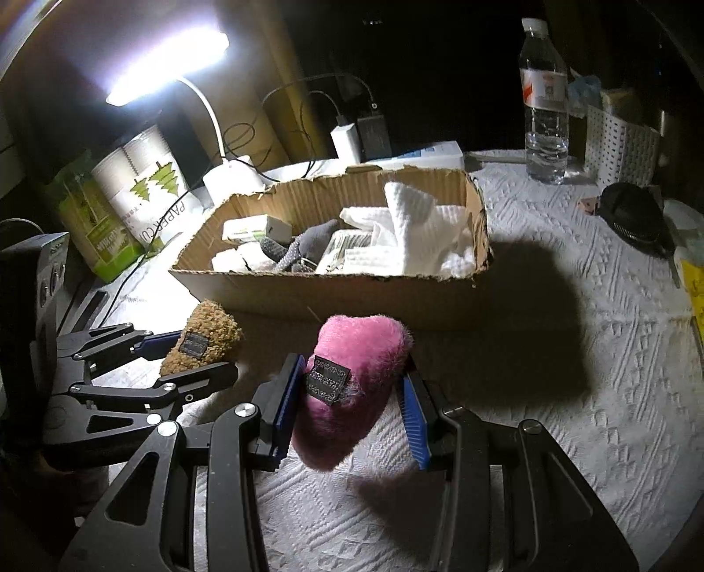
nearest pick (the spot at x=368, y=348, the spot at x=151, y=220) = spot at x=368, y=348
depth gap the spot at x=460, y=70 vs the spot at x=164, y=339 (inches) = 6.3
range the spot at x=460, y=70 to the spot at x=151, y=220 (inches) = 23.4
